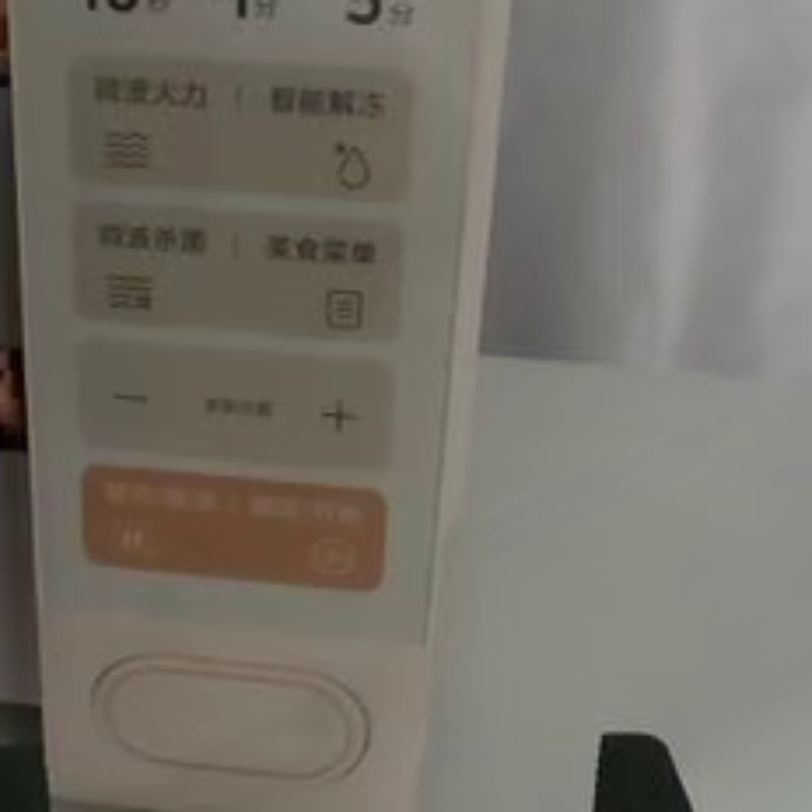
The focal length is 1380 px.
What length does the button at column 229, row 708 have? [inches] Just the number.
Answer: 2.3
